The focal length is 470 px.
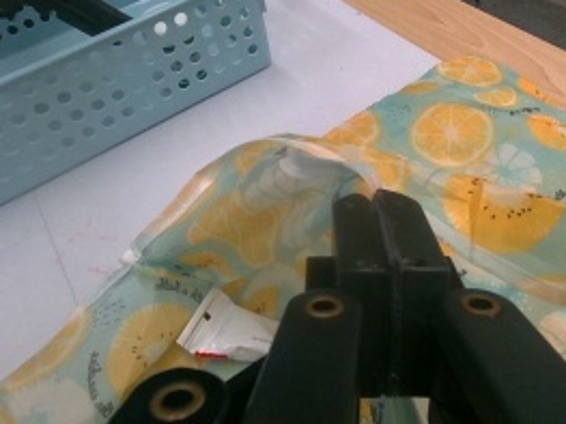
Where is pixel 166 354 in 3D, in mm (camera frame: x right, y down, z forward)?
(-54, 67, 230)

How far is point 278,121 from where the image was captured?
0.34 meters

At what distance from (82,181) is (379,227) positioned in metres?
0.29

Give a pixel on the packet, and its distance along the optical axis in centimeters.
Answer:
(224, 332), 23.0 centimeters

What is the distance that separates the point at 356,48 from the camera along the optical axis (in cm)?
37.8

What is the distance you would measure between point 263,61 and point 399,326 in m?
0.33

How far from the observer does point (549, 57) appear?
1.168 feet

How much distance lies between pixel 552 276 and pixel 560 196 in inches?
2.40

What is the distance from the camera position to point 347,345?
0.206 ft

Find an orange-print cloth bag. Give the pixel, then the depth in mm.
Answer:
(524, 162), 266 mm

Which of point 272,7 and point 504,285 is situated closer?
point 504,285

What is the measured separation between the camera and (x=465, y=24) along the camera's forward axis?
15.79 inches

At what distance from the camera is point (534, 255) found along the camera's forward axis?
0.21 metres

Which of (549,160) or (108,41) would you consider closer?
(549,160)

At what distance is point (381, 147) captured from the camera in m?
0.30

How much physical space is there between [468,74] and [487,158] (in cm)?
8.3

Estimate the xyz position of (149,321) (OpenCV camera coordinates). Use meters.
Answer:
(-0.061, 0.051, 0.226)

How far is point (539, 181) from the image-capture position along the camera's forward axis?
257mm

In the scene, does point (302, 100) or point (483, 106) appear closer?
point (483, 106)
